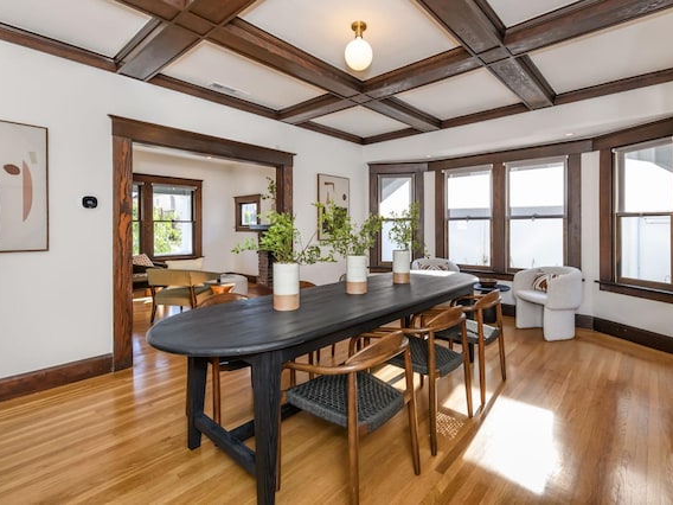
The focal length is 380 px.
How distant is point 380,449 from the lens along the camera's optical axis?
7.04 feet

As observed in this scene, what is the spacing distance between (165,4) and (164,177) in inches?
235

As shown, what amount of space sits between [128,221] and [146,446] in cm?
202

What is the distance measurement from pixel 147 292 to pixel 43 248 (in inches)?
176

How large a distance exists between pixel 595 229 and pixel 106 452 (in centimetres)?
514

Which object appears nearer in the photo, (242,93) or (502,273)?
(242,93)

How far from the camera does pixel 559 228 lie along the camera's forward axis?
4758 millimetres

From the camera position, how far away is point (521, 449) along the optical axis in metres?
2.10

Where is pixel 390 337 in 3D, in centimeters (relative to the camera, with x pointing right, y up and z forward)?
(24, -38, 169)

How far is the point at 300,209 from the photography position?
511 centimetres

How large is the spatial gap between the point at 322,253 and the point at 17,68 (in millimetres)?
3630

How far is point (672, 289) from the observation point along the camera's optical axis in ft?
11.9

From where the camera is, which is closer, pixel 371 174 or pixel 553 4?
pixel 553 4

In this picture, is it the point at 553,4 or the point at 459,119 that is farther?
the point at 459,119

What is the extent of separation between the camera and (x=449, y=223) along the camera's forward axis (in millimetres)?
5724

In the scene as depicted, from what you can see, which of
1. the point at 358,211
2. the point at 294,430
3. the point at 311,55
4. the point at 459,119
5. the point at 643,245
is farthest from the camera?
the point at 358,211

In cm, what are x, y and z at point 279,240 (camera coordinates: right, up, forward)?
(-29, 6, 194)

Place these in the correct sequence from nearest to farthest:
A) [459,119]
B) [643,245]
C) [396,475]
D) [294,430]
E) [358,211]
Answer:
1. [396,475]
2. [294,430]
3. [643,245]
4. [459,119]
5. [358,211]

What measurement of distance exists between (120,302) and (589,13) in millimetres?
4200

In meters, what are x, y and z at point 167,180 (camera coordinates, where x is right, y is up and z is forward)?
(-3.43, 1.46, 7.87)

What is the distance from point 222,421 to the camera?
2.54 metres

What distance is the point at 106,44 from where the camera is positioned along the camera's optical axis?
306cm

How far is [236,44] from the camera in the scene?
9.26 feet
